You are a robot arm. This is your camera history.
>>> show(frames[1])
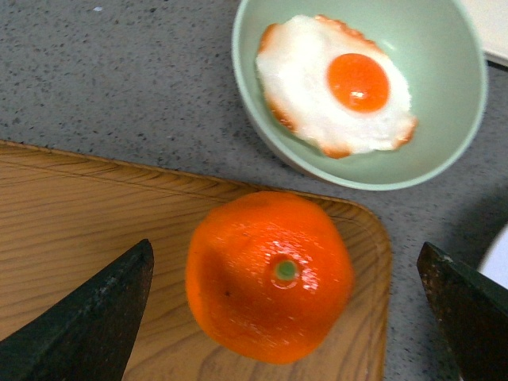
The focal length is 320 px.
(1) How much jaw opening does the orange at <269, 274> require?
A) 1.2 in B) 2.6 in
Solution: B) 2.6 in
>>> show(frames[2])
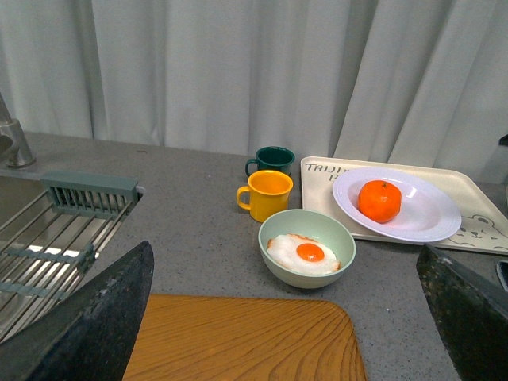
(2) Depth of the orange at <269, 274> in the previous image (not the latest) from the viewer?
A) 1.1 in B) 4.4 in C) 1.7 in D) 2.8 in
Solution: B) 4.4 in
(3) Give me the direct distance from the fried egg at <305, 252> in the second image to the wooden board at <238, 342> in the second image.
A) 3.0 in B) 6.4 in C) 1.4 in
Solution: B) 6.4 in
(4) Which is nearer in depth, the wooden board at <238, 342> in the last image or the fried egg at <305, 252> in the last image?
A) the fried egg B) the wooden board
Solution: B) the wooden board
